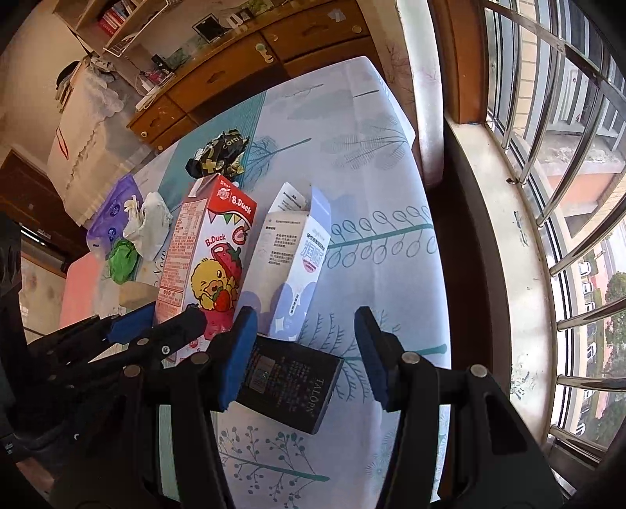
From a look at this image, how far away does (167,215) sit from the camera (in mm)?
282

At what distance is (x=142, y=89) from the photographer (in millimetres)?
914

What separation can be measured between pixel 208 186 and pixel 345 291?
0.132 m

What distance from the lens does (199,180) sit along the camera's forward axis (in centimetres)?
18.3

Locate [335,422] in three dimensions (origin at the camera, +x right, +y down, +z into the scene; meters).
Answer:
(0.020, 0.123, 0.135)

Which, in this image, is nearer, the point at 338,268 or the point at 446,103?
the point at 338,268

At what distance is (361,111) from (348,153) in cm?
6.9

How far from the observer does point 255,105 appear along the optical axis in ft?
1.133

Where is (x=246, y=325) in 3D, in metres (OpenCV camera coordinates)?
(-0.027, 0.035, 0.100)

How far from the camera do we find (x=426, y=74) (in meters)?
0.408

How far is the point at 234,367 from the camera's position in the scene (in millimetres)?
76

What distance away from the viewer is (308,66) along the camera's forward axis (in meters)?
0.695

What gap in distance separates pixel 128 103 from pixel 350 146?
1459mm

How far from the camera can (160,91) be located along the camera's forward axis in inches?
29.17

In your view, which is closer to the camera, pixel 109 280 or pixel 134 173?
pixel 109 280

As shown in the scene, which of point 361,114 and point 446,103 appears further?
point 446,103

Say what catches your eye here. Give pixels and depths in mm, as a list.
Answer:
- carton [207, 255]: 168 mm
- flat black box [290, 384]: 146 mm

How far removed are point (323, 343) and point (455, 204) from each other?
85.1 centimetres
